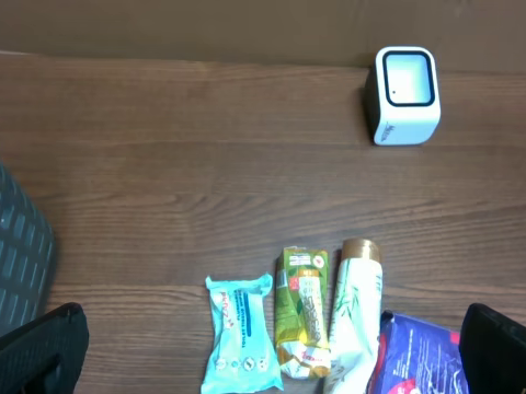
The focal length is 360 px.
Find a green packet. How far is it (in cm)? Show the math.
Pixel: (304, 263)
Edge pixels: (275, 313), (322, 312)
Size in the image = sqrt((322 - 275)^2 + (313 - 312)^2) = 47 px
Physical size: about 5.3 cm
Depth = focal length * physical size / size in the image = 360 * 5.3 / 47 = 40.6 cm
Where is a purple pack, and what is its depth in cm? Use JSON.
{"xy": [418, 364], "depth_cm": 35.3}
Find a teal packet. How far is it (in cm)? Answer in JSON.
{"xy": [242, 371], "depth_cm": 36.6}
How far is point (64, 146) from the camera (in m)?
0.499
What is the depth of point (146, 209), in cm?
46.5
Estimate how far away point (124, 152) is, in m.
0.500
